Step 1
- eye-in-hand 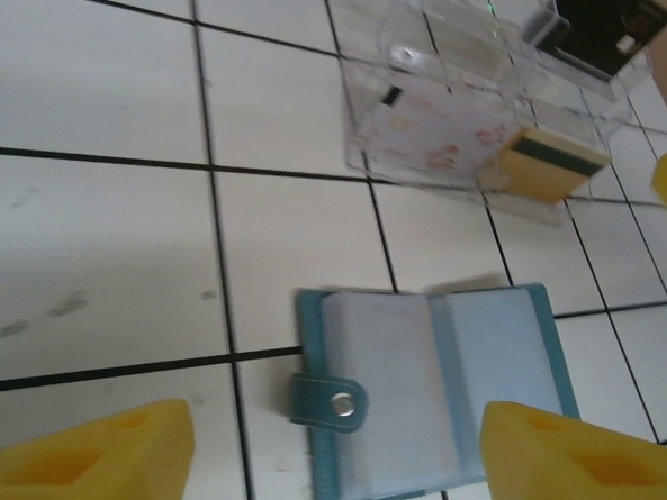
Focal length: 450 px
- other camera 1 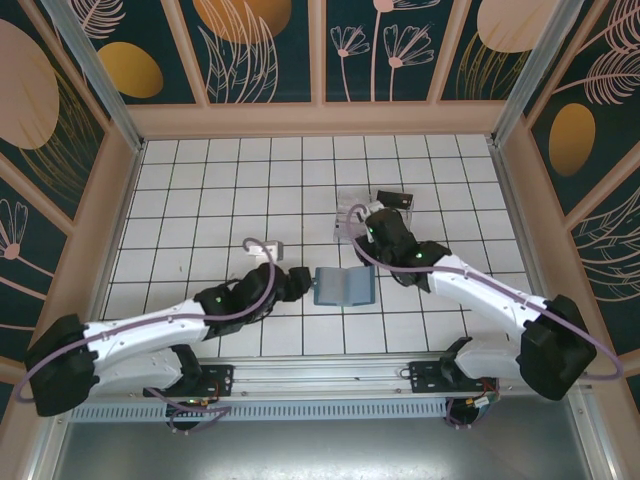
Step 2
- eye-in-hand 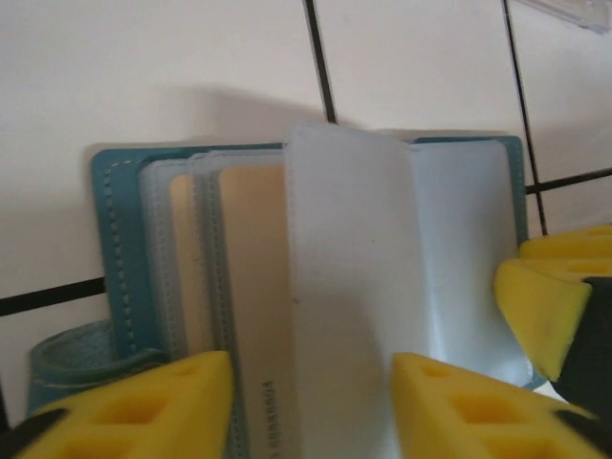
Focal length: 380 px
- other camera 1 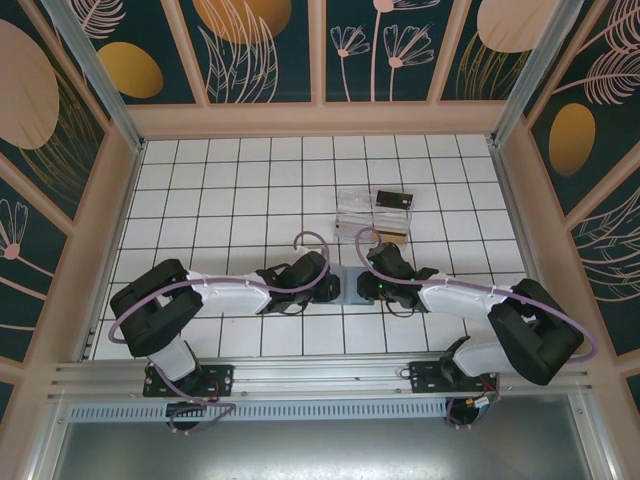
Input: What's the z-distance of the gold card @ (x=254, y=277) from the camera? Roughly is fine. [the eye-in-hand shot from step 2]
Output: About 4 inches.
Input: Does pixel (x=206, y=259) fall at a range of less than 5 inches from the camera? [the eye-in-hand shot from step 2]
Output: yes
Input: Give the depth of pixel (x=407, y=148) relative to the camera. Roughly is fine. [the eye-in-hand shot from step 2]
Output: 5 inches or so.
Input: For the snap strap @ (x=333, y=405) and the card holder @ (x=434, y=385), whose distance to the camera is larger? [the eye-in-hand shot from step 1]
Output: The card holder lies farther out.
